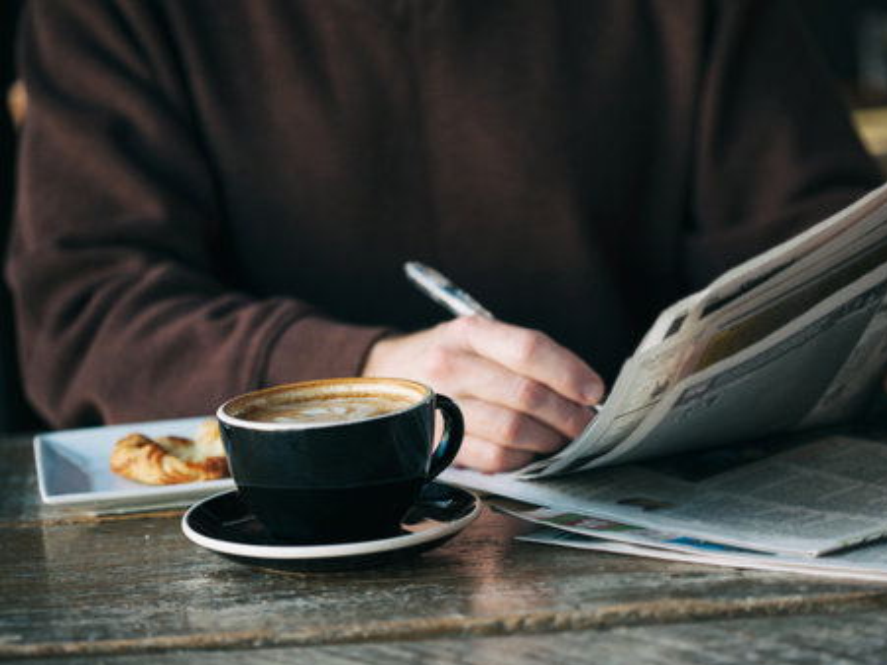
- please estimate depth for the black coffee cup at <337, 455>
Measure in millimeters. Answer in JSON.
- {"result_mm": 817}
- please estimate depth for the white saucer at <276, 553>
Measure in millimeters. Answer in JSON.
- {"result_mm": 825}
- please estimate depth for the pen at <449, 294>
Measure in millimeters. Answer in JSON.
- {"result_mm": 1082}
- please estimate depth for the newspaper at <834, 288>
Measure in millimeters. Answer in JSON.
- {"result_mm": 939}
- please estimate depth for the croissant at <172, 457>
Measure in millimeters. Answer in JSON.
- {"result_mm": 993}
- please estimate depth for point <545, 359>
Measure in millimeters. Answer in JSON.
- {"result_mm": 943}
